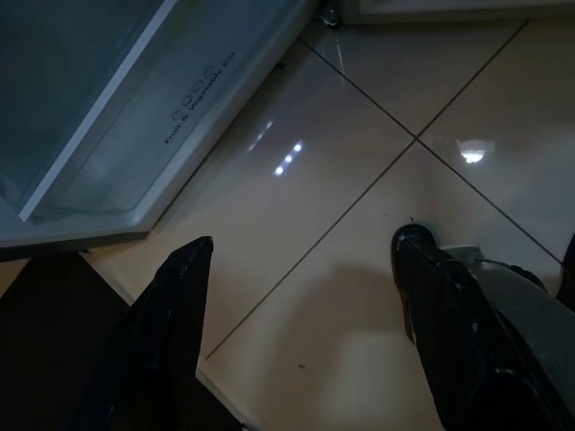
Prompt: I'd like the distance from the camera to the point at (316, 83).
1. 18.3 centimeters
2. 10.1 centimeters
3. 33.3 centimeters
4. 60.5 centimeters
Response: 4

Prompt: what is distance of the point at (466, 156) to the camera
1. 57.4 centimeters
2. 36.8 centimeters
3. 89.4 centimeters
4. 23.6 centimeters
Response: 1

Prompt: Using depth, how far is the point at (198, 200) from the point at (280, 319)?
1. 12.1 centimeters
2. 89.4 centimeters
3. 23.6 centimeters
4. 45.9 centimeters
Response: 3

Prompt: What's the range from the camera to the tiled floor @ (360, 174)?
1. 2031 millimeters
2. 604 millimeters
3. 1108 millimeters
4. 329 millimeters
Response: 2

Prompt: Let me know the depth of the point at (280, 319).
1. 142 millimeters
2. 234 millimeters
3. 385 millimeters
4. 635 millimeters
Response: 4

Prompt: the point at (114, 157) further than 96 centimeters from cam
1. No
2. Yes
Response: 1

